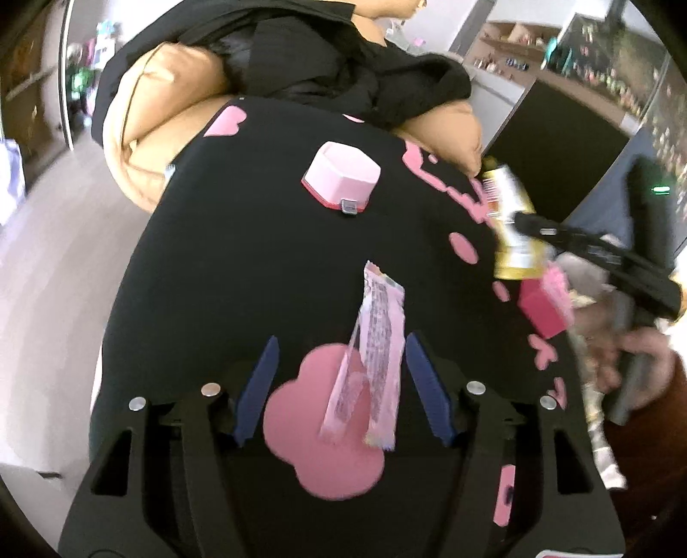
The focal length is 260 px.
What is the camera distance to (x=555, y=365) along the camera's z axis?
24.3cm

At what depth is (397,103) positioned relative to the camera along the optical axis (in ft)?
1.440

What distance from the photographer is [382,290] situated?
0.176m

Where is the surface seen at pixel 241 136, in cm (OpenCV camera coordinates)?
(-10.2, -14.2, 23.2)

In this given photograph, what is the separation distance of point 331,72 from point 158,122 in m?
0.307

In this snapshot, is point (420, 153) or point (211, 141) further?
point (420, 153)

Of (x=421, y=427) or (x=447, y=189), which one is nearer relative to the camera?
(x=421, y=427)

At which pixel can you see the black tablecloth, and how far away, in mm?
(241, 266), 155 mm

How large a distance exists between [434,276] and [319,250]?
10.9cm

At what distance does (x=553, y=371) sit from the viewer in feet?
0.765

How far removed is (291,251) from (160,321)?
97mm

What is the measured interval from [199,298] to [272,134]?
0.205 metres

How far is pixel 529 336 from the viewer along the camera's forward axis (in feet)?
0.808

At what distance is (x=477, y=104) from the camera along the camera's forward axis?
1931 millimetres

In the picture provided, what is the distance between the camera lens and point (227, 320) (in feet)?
0.436

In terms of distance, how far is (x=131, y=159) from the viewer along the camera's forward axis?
261 millimetres

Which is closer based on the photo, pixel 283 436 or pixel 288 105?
pixel 283 436

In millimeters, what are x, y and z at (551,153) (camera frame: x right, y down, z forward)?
(551, -314, 470)
